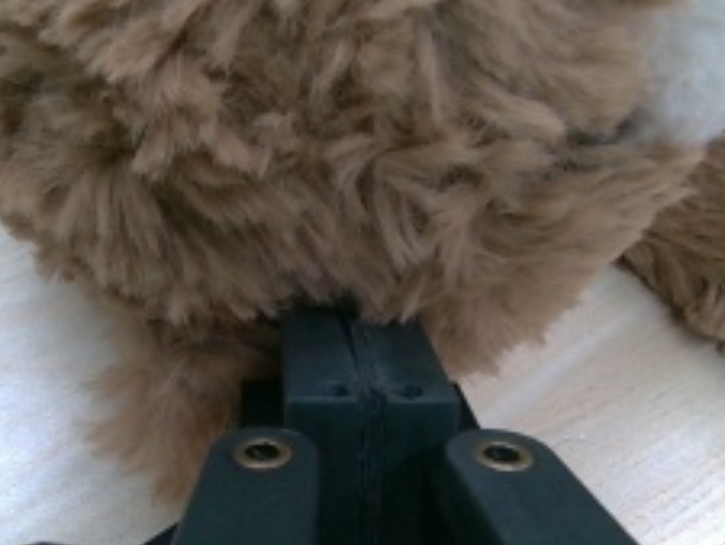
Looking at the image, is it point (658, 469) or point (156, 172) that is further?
point (658, 469)

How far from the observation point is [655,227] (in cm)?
16.5

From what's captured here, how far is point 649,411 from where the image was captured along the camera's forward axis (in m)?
0.147

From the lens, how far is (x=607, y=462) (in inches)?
5.47

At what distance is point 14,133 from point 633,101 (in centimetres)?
7.0

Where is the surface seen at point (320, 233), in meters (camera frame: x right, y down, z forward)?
(-0.005, -0.005, 0.085)

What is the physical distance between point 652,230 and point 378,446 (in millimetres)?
111

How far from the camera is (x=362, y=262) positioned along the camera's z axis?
0.088 m

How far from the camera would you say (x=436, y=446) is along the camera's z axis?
0.253 ft

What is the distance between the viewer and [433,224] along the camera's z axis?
85 mm

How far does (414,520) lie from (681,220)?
0.372ft

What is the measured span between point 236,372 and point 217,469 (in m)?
0.030

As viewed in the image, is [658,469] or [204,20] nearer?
[204,20]

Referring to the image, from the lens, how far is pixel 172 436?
0.337 ft

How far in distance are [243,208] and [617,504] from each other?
96 mm

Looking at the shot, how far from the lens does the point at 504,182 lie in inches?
3.32

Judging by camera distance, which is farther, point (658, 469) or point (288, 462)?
point (658, 469)

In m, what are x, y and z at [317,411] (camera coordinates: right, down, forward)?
(-0.005, 0.015, 0.076)

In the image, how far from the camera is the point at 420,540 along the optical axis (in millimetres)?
78

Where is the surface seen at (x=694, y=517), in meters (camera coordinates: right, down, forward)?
(0.061, 0.046, 0.135)
